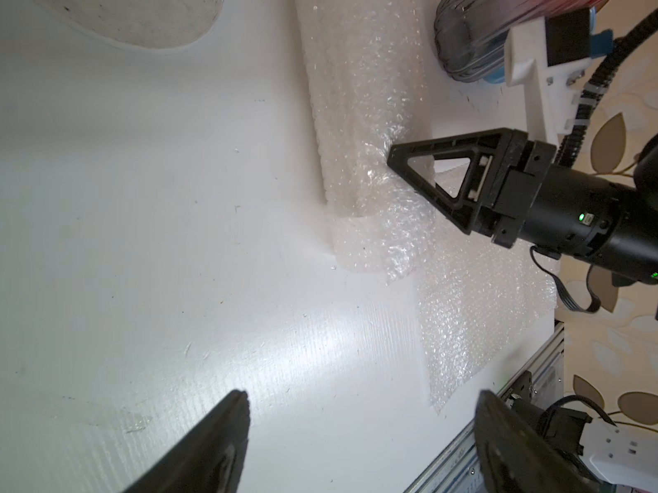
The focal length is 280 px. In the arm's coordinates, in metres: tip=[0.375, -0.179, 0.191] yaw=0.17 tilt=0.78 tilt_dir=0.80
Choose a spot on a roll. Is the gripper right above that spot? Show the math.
Roll: pixel (362, 108)
Spot straight below the gripper: (233, 305)
Gap right in the image ≈ 0.082 m
Gap up in the image ≈ 0.148 m
Image right, in the arm's axes = (cos(yaw), sin(yaw)) = (cos(0.17), sin(0.17)) = (0.986, 0.169)
Image up, in the arm's axes = (-sin(yaw), cos(yaw)) = (-0.169, 0.986)
Move = gap right · image right + gap up · image up = 0.082 · (0.986, 0.169) + 0.148 · (-0.169, 0.986) = (0.056, 0.160) m
New position = tip + move = (0.375, -0.179) + (0.056, 0.160) = (0.431, -0.019) m
Distance to move = √(0.056² + 0.160²) = 0.170 m
Lined up (within 0.02 m)? 0.170 ≥ 0.02, so no
